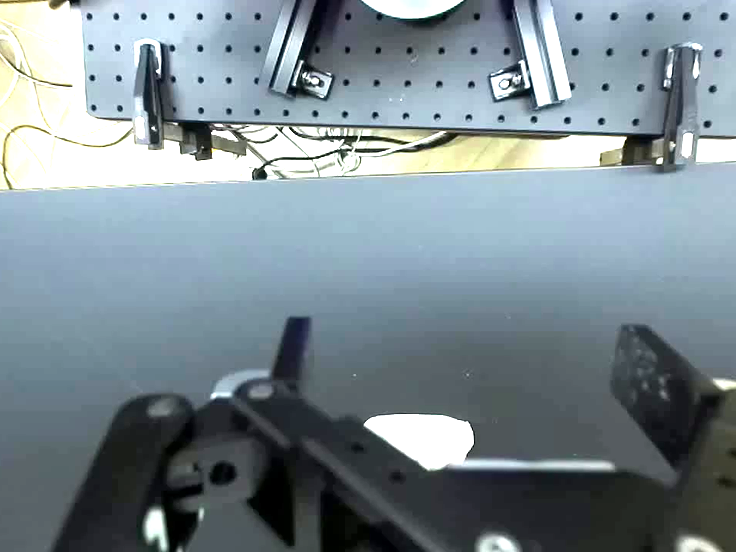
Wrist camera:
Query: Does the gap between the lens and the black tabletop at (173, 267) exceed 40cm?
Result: yes
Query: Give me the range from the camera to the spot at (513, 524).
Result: 7.5cm
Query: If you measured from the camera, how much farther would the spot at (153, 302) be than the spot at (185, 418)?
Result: 53.2cm
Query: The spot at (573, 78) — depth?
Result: 52.2cm
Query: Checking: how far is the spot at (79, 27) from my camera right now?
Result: 58.3cm
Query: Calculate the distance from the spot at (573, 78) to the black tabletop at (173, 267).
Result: 45.3cm
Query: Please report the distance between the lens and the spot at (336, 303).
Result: 60.1cm
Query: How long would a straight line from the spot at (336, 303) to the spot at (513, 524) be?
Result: 52.9cm
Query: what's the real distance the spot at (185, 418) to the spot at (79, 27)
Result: 61.7cm
